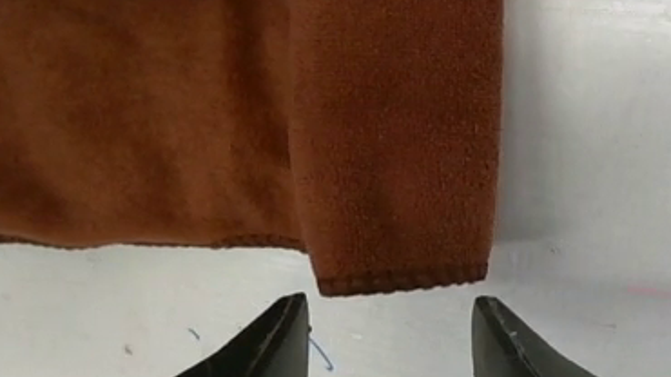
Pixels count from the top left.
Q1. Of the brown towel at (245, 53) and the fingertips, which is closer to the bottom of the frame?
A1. the fingertips

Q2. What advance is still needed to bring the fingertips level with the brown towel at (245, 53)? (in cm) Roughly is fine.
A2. 8 cm

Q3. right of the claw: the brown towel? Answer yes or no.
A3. no

